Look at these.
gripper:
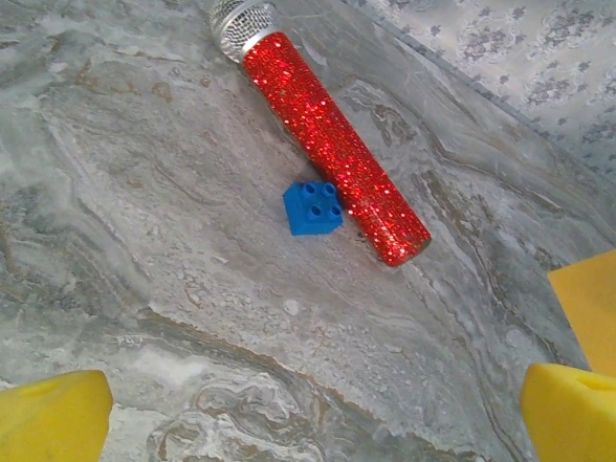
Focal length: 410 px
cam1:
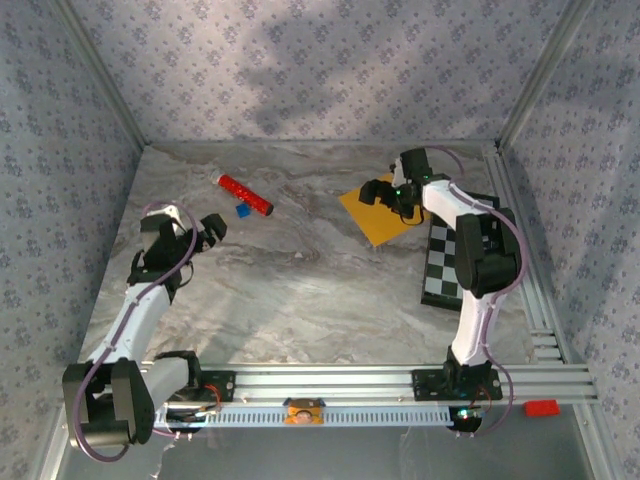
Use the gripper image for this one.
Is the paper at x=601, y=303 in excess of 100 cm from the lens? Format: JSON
{"estimate": false}

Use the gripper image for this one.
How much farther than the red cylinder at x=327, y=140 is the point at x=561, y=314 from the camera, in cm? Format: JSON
{"estimate_cm": 11.6}

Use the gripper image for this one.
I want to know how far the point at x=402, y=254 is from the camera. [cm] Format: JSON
{"estimate_cm": 28.9}

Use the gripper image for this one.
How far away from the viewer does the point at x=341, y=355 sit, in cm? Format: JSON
{"estimate_cm": 26.5}

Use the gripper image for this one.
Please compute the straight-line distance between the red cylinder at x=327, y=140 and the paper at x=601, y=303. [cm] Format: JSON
{"estimate_cm": 38.2}

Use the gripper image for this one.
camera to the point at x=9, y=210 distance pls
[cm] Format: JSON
{"estimate_cm": 20.5}

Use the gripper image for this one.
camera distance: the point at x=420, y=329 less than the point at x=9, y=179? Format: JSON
{"estimate": false}

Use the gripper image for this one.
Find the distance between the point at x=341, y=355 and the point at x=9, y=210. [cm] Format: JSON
{"estimate_cm": 20.4}

